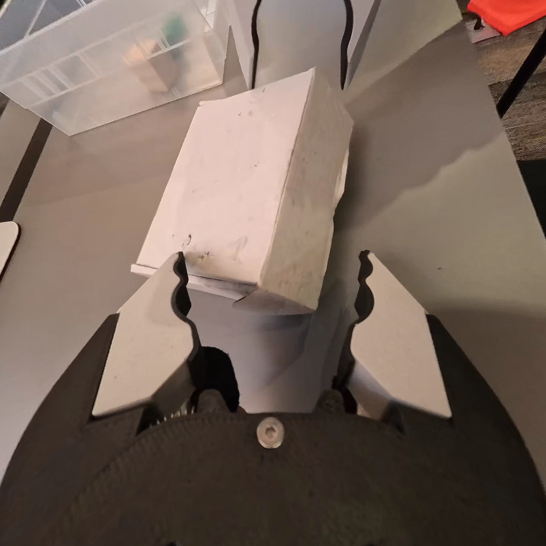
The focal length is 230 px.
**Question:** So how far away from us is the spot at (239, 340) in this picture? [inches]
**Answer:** 7.1 inches.

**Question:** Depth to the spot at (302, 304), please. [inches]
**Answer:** 5.5 inches.

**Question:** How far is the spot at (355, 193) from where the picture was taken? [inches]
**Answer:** 7.5 inches.

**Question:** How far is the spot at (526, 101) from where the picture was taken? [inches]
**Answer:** 36.8 inches.

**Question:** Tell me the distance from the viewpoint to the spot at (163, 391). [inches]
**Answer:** 2.4 inches.

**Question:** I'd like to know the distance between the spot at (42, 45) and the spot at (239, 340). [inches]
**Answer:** 14.4 inches.

